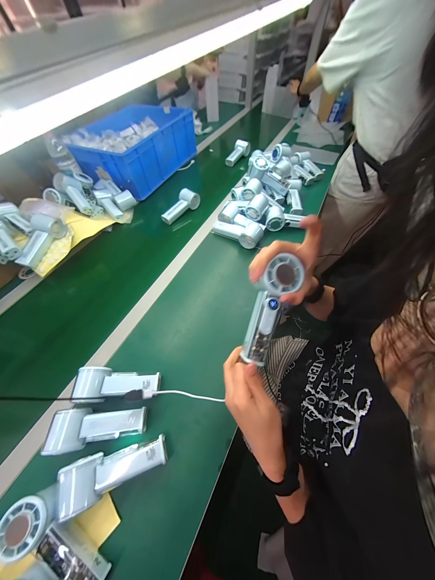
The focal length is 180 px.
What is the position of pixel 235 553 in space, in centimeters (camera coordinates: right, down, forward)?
(7.2, 103.9, 72.8)

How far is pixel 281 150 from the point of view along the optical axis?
718 mm

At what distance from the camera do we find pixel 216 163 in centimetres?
97.6

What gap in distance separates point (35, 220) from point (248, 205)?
609mm

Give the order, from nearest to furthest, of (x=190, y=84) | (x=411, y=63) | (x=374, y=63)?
(x=374, y=63), (x=411, y=63), (x=190, y=84)

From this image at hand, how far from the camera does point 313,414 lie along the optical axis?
346mm

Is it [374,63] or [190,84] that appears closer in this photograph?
[374,63]

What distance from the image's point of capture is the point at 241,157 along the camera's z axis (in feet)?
2.975

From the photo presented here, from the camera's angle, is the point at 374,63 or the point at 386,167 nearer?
the point at 374,63

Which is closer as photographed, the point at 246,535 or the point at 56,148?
the point at 56,148

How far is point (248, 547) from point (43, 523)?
97.1 centimetres

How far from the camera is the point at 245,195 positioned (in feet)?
2.005

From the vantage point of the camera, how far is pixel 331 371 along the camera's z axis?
1.158 ft

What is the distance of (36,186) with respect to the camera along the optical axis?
687mm

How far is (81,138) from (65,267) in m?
0.529

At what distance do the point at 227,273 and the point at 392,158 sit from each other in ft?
2.257

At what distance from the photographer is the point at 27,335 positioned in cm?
57.5

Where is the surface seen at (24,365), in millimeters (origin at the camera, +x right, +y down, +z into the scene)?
(-592, 230, 566)

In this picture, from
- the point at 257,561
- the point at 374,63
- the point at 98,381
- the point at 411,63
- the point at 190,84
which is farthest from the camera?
the point at 190,84

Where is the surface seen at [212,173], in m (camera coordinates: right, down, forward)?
(-0.027, -0.633, 1.003)

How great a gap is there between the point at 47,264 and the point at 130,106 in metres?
0.870

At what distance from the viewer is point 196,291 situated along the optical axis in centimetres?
51.1

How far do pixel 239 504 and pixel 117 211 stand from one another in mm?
1388
